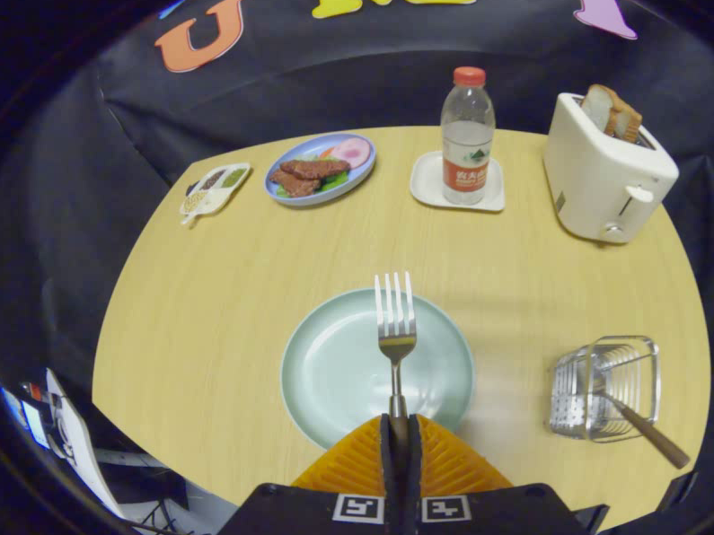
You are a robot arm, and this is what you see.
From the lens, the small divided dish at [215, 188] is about 54.6 cm away.
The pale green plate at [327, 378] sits 28.8 cm from the camera.
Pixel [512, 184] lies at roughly 38.7 cm from the camera.
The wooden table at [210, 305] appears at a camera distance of 39.5 cm.
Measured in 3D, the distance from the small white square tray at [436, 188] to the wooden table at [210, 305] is 39.2 cm.
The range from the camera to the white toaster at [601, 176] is 20.8 cm.
